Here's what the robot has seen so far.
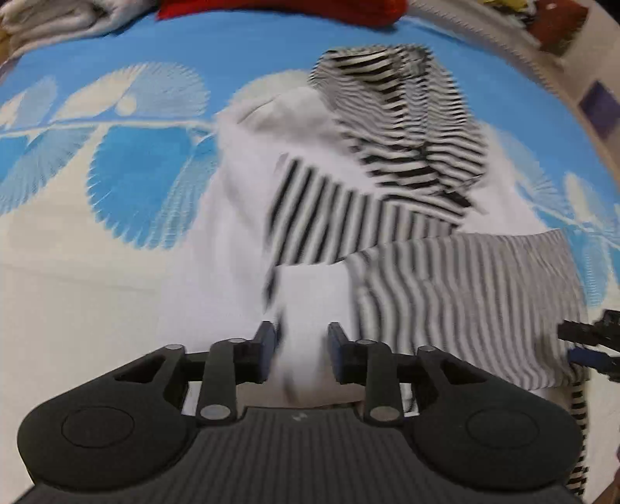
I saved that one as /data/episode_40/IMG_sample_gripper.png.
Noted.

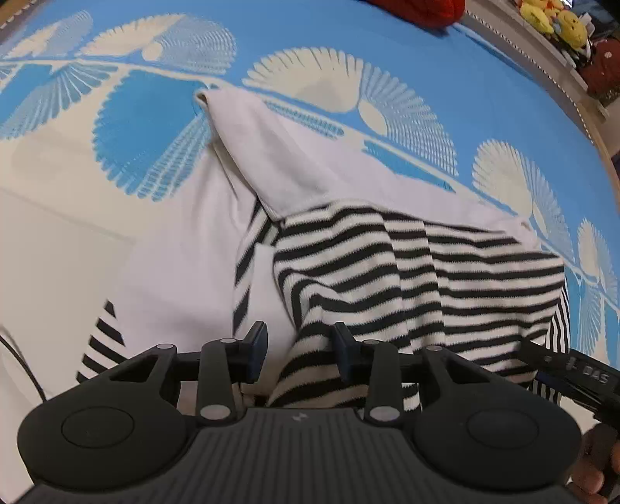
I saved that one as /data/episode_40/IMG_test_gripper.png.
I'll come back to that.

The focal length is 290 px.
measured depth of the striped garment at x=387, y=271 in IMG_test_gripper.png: 194mm
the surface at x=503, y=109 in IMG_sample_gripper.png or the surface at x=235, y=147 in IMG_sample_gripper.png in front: The surface at x=235, y=147 in IMG_sample_gripper.png
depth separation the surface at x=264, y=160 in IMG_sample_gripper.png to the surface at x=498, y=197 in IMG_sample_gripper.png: 72mm
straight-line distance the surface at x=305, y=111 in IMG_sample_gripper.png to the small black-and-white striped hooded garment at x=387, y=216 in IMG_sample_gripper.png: 140mm
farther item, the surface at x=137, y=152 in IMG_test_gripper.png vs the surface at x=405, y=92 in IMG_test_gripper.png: The surface at x=405, y=92 in IMG_test_gripper.png
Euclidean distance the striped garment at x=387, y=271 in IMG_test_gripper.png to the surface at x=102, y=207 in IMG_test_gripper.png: 240mm
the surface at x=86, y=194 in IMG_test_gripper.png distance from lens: 203mm
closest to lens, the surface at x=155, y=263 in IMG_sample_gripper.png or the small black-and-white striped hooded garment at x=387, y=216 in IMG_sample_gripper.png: The surface at x=155, y=263 in IMG_sample_gripper.png
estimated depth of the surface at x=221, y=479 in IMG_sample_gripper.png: 40mm
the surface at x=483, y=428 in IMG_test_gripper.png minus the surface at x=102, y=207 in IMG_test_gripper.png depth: -157mm
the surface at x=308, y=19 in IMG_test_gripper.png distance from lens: 359mm
